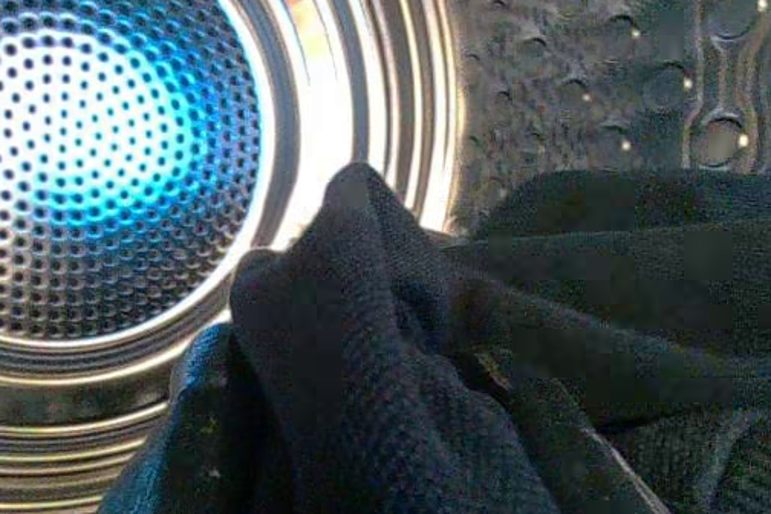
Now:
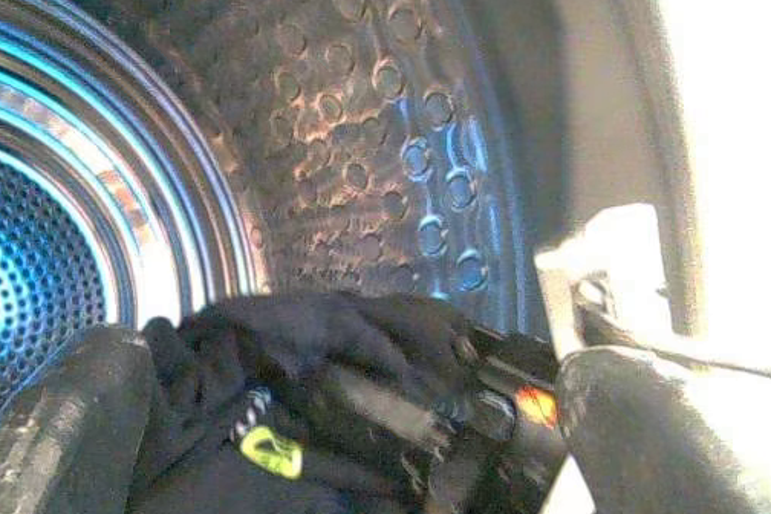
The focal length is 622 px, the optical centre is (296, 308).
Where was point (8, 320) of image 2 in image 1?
[148, 132]
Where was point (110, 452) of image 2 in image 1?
on the gripper
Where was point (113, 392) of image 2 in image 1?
on the gripper
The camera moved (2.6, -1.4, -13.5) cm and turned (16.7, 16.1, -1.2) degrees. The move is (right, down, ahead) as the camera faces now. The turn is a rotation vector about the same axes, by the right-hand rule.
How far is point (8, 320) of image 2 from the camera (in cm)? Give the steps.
In image 1: (148, 132)
Lens distortion: small
With the camera's turn undone = (148, 132) rotated by (-16.7, -16.1, 1.2) degrees = (-43, 305)
Disparity in x = -43 − 8 = -51 px
Pixels from centre = -43 − 296 = -339 px
Depth = (focal length × move right − pixels from centre × move ahead) / disparity = (622 × 2.6 − (-339) × (-13.5)) / (-51) = (1617.2 − 4576.5) / (-51) = -2959.3 / (-51) = 58.0 cm
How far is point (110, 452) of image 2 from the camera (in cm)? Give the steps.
In image 1: it moves with the camera, so can't triangulate
Depth ≈ 7.6 cm
